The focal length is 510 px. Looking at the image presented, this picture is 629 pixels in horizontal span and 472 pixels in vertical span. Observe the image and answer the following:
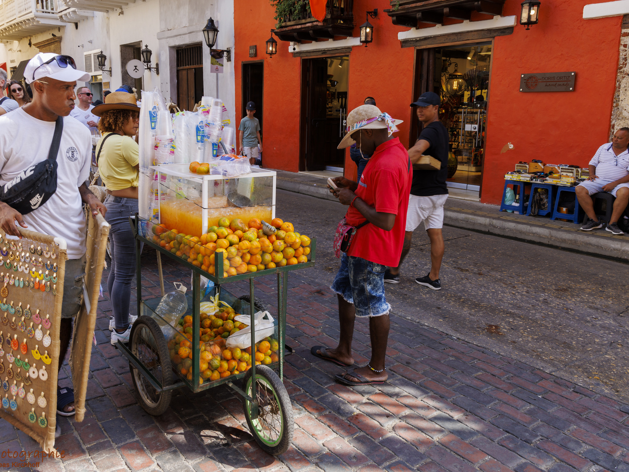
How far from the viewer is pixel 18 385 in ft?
8.54

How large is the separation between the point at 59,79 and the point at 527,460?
127 inches

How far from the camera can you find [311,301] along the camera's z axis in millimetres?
5129

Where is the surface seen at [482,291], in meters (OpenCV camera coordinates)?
(1.81, 0.60, 5.58)

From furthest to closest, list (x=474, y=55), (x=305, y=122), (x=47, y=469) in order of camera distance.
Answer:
(x=305, y=122) > (x=474, y=55) > (x=47, y=469)

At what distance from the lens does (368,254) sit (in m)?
3.35

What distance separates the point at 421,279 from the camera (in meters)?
5.75

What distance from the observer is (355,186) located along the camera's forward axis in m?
3.68

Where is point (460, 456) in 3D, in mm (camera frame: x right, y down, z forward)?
(799, 1209, 2828)

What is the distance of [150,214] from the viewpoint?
11.2 ft

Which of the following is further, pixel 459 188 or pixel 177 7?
pixel 177 7

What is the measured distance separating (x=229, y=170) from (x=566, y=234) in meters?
6.37

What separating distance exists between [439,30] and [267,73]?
6.02 meters

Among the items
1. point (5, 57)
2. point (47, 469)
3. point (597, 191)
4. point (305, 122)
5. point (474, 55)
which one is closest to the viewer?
point (47, 469)

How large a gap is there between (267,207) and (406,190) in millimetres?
899

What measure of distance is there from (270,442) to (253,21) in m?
14.3

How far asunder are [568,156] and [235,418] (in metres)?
7.73

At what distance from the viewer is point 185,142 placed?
3.35m

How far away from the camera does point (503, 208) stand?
30.5 ft

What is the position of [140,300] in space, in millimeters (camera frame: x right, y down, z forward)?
(-1221, 452, 3591)

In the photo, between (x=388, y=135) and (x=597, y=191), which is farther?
(x=597, y=191)

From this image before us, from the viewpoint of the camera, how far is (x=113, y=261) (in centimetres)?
392

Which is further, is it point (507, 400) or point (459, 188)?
point (459, 188)
